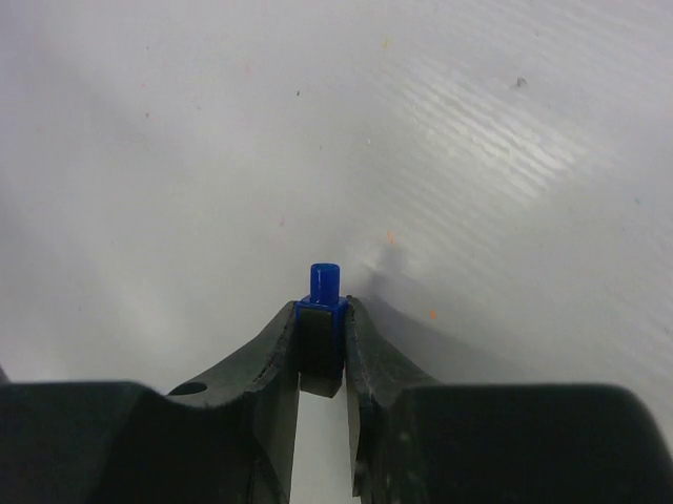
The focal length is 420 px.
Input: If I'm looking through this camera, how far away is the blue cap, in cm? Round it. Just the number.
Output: 12
